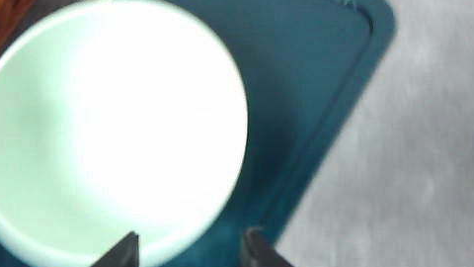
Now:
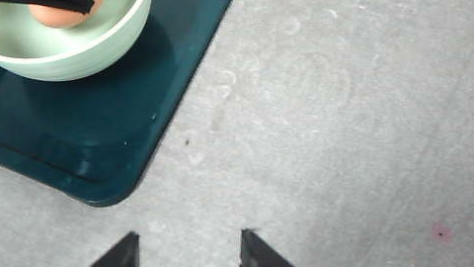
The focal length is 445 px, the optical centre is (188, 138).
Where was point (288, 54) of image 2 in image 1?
[411, 238]
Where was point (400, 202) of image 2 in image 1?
out of view
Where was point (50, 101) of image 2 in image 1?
hidden
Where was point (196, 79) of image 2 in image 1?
[279, 251]
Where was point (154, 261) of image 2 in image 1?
out of view
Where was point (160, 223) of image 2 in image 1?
out of view
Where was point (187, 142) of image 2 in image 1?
out of view
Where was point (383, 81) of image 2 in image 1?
out of view
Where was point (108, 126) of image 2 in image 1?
out of view
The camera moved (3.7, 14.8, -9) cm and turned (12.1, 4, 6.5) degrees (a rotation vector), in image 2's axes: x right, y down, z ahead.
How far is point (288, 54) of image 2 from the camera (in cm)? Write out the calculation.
In image 1: (411, 238)
Lens distortion: small
With the camera's turn undone = (411, 238) rotated by (-12.1, -4, -6.5) degrees = (402, 312)
Disparity in y = 312 − 54 = 258 px
Pixels from centre = 312 − 138 = 174 px
Depth = (focal length × move down − pixels from centre × move ahead) / disparity = (445 × 14.8 − 174 × (-9)) / 258 = (6586 − (-1566)) / 258 = 8152 / 258 = 31.6 cm
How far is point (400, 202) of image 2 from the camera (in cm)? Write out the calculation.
In image 1: out of view, so can't triangulate
Estimated depth ≈ 26.5 cm
